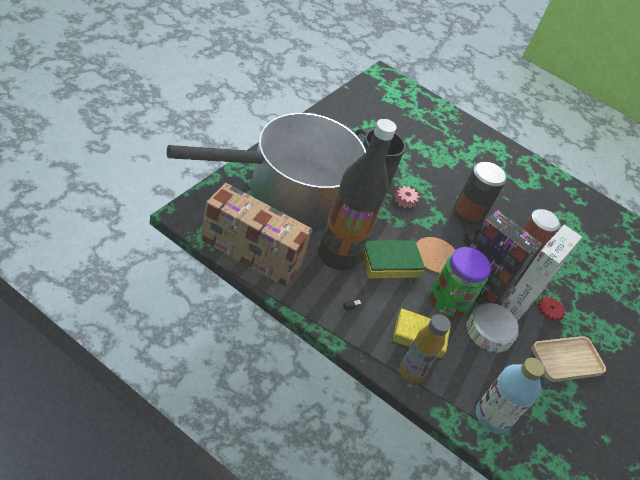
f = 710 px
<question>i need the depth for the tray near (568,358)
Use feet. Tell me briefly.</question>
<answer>The tray near (568,358) is at a depth of 4.0 feet.</answer>
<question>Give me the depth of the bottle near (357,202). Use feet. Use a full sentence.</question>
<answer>In camera coordinates, the bottle near (357,202) has a depth of 3.7 feet.</answer>
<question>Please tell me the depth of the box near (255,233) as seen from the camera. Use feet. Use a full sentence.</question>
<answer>In camera coordinates, the box near (255,233) has a depth of 3.8 feet.</answer>
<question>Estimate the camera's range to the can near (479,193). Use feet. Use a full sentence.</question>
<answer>From the look of it, the can near (479,193) is 4.4 feet from the camera.</answer>
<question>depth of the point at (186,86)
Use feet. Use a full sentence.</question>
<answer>The range from the camera to the point at (186,86) is 8.3 feet.</answer>
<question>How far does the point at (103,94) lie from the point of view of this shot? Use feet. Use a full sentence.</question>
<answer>In this image, the depth of the point at (103,94) is roughly 7.9 feet.</answer>
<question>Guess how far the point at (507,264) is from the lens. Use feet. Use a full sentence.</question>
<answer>The camera sees the point at (507,264) at a depth of 3.9 feet.</answer>
